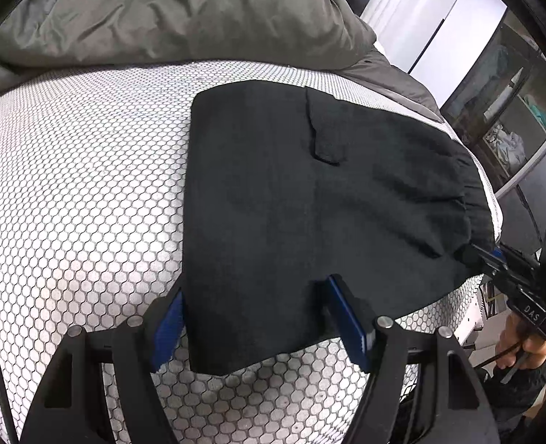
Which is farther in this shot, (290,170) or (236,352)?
(290,170)

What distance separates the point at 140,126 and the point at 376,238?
24.1 cm

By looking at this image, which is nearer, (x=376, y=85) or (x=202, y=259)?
(x=202, y=259)

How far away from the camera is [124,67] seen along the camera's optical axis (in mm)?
236

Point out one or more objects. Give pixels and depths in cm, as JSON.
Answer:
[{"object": "pants", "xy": [303, 214], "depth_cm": 14.0}, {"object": "bed", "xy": [76, 192], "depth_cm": 12.9}]

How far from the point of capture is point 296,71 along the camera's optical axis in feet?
1.251

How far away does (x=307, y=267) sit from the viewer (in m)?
0.128

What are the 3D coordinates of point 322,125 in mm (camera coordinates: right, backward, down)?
(42, -178, -82)

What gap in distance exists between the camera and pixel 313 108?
0.180 m

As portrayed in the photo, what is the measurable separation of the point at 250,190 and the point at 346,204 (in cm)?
7.4

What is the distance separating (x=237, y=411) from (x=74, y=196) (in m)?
0.195

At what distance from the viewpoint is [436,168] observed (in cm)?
19.1

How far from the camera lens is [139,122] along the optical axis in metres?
0.189

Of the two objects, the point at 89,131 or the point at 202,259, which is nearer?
the point at 202,259

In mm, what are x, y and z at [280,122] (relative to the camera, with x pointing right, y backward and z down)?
(6, -163, -76)

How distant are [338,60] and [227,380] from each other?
554 millimetres

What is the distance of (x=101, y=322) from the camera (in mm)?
100

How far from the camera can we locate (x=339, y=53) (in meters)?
0.369
